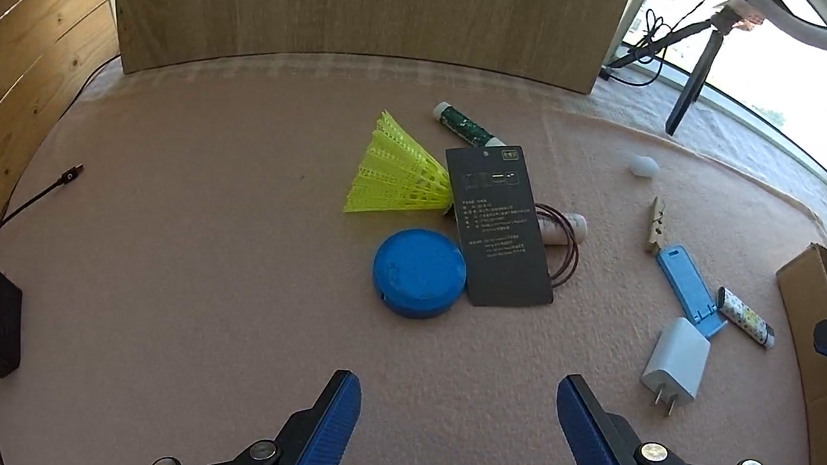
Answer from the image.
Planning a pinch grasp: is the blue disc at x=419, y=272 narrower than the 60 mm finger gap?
yes
